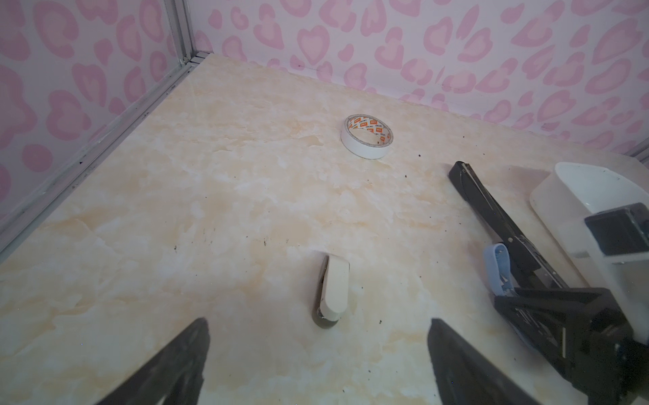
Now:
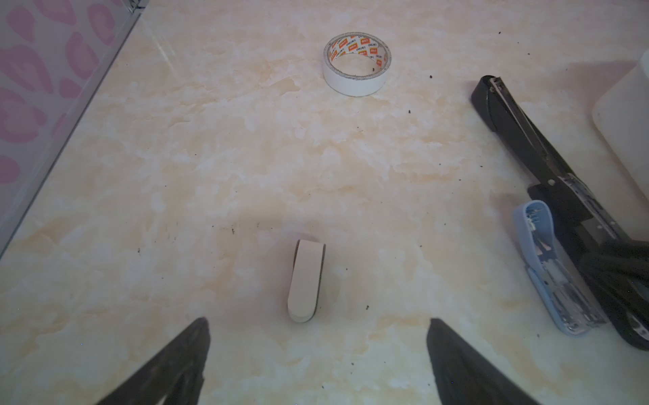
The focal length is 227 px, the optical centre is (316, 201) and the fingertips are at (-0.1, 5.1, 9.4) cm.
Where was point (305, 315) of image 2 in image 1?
[340, 313]
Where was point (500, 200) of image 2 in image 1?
[475, 250]
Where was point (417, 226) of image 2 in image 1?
[416, 260]
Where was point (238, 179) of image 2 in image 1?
[271, 202]
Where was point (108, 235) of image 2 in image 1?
[146, 230]
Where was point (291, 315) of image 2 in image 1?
[327, 311]
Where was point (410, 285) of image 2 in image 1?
[413, 307]
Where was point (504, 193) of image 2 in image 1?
[477, 245]
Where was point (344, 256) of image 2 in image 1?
[359, 277]
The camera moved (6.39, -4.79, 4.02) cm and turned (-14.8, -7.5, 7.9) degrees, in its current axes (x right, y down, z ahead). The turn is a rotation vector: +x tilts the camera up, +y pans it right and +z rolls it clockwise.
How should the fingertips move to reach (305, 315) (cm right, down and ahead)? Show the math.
Same point in image 1: (340, 313)
Lens distortion: small
With the camera's turn undone = (340, 313) rotated by (14.8, 7.5, -7.9) degrees = (378, 243)
Disparity in x = 378 − 305 = 73 px
Pixels from centre = 378 − 316 = 62 px
Depth = (focal length × move right − pixels from centre × move ahead) ÷ disparity = (227 × 6.39 − 62 × 4.02) ÷ 73 = (1450.53 − 249.24) ÷ 73 = 1201.29 ÷ 73 = 16.5 cm
Right of the camera ≈ -0.8 cm
Down from the camera ≈ 7.7 cm
Offset = (right, down, depth) − fingertips = (-0.8, 7.7, 16.5) − (-0.1, 5.1, 9.4) = (-0.7, 2.6, 7.1) cm
If I closed now, would that point be between the fingertips? no
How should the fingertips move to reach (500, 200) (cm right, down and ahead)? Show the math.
Same point in image 1: (475, 250)
Lens distortion: small, but non-square pixels can throw off triangulation
Estimated depth ≈ 24.8 cm
Right of the camera = (x − centre x) × depth ÷ focal length = (500 − 316) × 24.8 ÷ 227 = 20.1 cm
Down from the camera = (y − centre y) × depth ÷ focal length = (200 − 201) × 24.8 ÷ 227 = -0.1 cm
Offset = (right, down, depth) − fingertips = (20.1, -0.1, 24.8) − (-0.1, 5.1, 9.4) = (20.2, -5.2, 15.4) cm
If I closed now, would that point be between the fingertips? no
